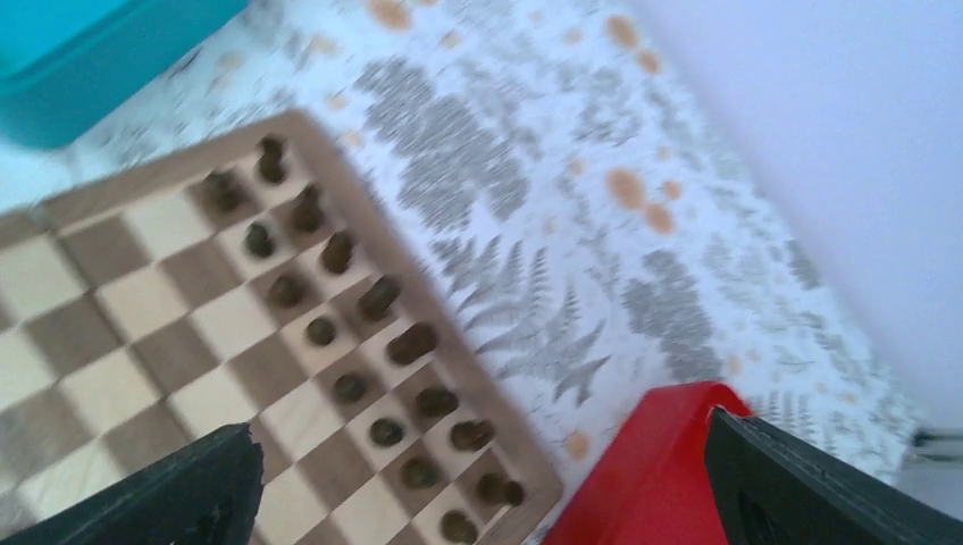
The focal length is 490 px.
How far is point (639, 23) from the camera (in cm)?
50.1
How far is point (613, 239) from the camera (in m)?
0.401
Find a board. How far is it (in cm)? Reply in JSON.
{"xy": [149, 235], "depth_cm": 24.5}
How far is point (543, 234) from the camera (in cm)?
37.4
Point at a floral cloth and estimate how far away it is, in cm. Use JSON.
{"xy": [583, 216], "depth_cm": 39.5}
